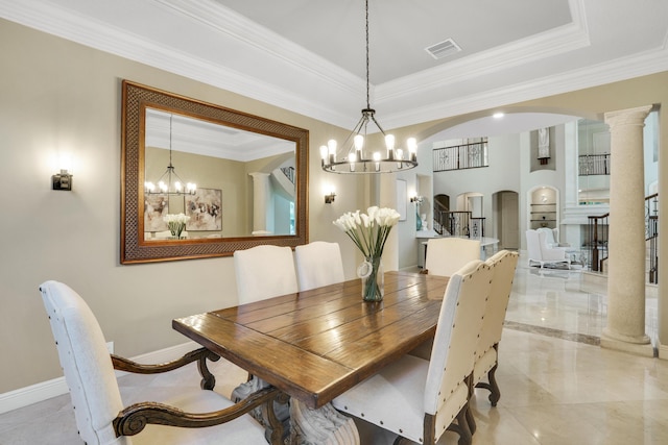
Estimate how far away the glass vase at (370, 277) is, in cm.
216.6
